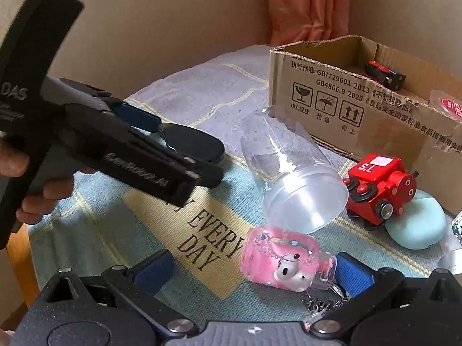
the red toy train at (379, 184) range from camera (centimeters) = 14.9
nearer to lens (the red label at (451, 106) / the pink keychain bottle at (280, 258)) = pink keychain bottle
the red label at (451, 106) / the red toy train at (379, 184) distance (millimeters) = 176
